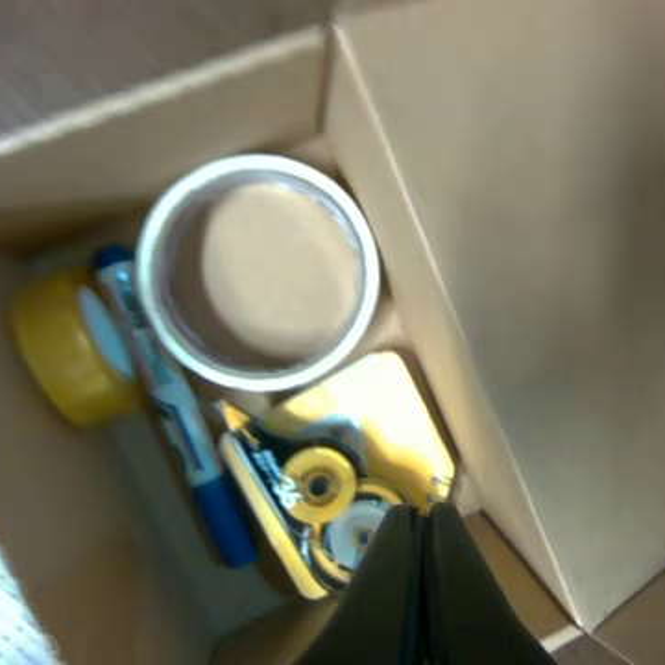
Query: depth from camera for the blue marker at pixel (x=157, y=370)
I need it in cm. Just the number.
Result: 23.3
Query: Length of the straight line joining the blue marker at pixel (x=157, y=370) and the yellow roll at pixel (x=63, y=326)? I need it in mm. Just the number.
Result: 42
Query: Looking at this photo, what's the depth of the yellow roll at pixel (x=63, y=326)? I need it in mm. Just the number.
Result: 199
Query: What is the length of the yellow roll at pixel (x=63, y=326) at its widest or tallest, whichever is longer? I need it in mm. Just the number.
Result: 54
